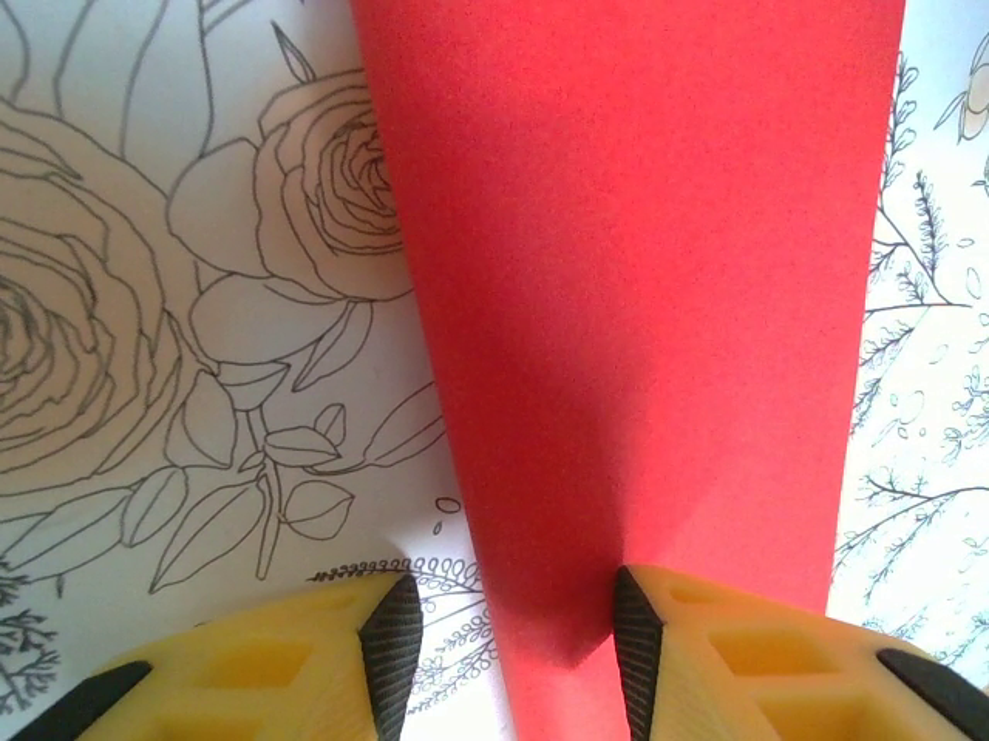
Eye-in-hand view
how much do i slide the jaws over and up or down so they're lined up on the paper located at [221, 423]
[centimeters] Answer in a sentence.
Aligning the claw with the paper located at [221, 423] in the gripper's own frame takes 3.5 cm left and 3.5 cm up.

In the approach direction, what's the distance between the fingertips and the red sheet located at [634, 181] in centimeters? Answer in a sentence.
In the pointing direction, the distance still to close between the jaws and the red sheet located at [634, 181] is 1.5 cm.

Relative to my fingertips, how far to the side is the red sheet located at [634, 181] in centimeters? Answer in a sentence.
The left/right gap between the gripper fingers and the red sheet located at [634, 181] measures 1.6 cm right.

